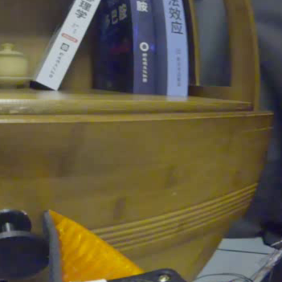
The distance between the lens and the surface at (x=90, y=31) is 48.5 centimeters.
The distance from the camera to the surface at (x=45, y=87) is 34.3 centimeters.
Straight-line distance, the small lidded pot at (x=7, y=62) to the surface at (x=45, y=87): 8.2 centimeters.
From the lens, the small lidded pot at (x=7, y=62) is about 34.0 centimeters away.
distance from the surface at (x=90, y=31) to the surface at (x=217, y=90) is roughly 30.5 centimeters
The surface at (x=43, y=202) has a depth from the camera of 16.2 centimeters.
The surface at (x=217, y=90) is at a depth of 33.0 centimeters.
